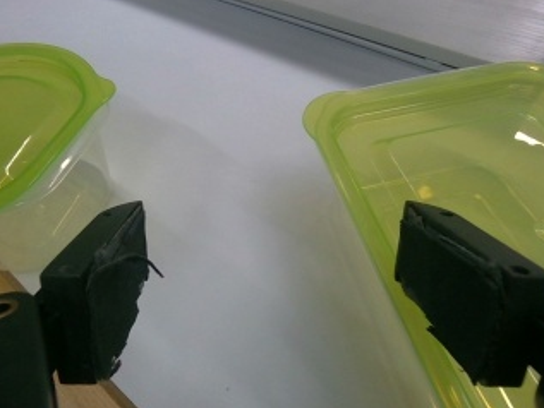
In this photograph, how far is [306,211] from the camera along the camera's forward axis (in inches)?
7.28

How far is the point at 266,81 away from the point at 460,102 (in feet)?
0.384

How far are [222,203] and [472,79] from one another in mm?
126

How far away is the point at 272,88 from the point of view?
0.791ft

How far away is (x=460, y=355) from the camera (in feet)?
0.259

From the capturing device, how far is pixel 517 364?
7.2 centimetres

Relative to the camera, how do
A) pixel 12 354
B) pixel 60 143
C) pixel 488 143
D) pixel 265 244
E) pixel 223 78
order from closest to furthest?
pixel 12 354, pixel 60 143, pixel 265 244, pixel 488 143, pixel 223 78

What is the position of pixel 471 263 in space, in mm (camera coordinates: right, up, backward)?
(38, -11, -75)

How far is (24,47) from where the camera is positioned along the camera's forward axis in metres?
0.157

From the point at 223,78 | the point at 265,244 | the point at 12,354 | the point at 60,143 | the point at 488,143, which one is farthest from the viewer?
the point at 223,78

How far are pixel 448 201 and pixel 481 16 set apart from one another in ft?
0.483

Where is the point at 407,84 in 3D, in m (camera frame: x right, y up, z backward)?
(0.058, 0.051, -0.165)

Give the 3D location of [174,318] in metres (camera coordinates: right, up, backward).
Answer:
(-0.041, -0.048, -0.154)

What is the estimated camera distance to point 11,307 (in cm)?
6.2

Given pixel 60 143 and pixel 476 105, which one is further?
pixel 476 105

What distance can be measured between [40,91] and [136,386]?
129 millimetres

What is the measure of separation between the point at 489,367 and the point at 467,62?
0.210 m

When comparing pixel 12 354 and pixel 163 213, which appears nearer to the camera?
pixel 12 354

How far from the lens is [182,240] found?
17.5cm

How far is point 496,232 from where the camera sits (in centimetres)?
17.9

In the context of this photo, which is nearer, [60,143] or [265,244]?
[60,143]

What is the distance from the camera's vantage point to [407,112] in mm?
170

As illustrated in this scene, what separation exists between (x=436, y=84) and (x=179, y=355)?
156 mm
